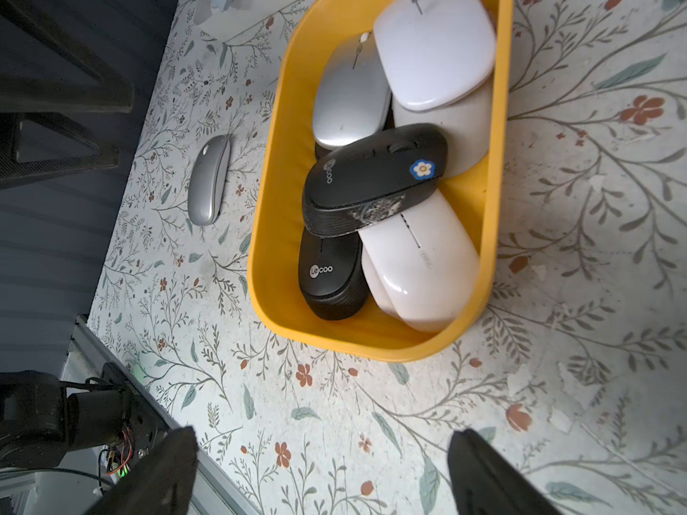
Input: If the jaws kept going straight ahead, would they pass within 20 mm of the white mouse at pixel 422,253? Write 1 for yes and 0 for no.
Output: 0
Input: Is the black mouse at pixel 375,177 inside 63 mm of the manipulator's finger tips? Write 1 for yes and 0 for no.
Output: 0
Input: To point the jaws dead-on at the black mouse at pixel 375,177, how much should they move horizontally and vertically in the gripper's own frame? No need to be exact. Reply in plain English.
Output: You'd move 27 mm to the right and 49 mm up.
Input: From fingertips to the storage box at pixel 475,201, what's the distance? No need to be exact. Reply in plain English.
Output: It measures 176 mm.
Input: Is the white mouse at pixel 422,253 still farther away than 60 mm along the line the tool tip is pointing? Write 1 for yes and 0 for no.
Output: 1
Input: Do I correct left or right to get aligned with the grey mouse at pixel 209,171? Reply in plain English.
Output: My answer: left.
